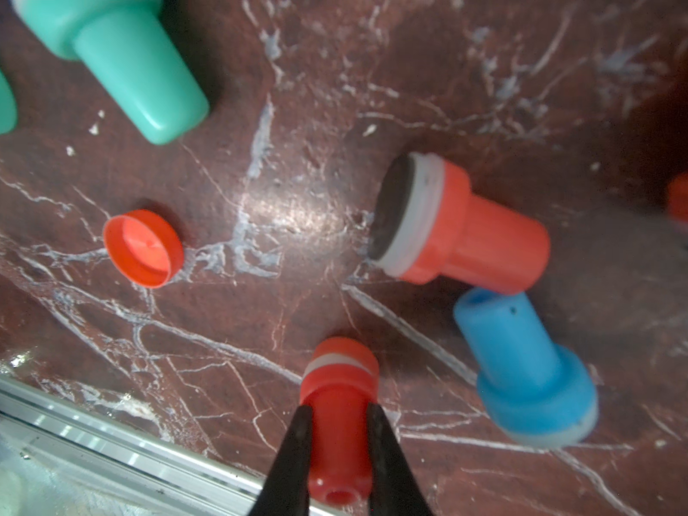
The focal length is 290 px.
How far are point (x=561, y=268) and point (x=287, y=464) from each other? [cm] Roughly is fine. Number only.
8
Check whether the distance from the camera to point (x=133, y=194) is below 15 cm. Answer yes or no.
Yes.
how far apart point (x=600, y=380) and point (x=160, y=219)
[cm] Roughly is fine. Number only.
15
Between point (x=407, y=435) and point (x=309, y=413), what's the distance? [cm] Roughly is fine. Number only.
6
what is distance of point (x=287, y=464) to the camera
[cm] Roughly is fine. Number only.
7
How far is point (x=309, y=413) from me, looking through this camera? [cm] Roughly is fine. Number only.
8
Range to point (x=561, y=268)? [cm] Roughly is fine. Number only.
8
